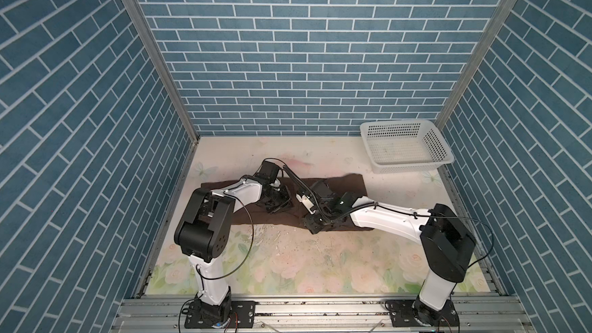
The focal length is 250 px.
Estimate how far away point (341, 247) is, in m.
0.890
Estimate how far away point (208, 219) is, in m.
0.945
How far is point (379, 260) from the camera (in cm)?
86.1
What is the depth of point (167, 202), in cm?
104.6
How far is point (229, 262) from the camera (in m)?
0.855
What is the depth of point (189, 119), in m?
1.171
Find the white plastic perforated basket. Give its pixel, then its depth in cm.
(396, 146), 120.0 cm
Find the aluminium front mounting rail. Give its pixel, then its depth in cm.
(162, 315), 76.6 cm
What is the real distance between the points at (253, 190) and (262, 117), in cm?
59.1
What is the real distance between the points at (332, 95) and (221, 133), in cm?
59.0
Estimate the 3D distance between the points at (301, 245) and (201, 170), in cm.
55.8
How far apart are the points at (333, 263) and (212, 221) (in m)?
0.503
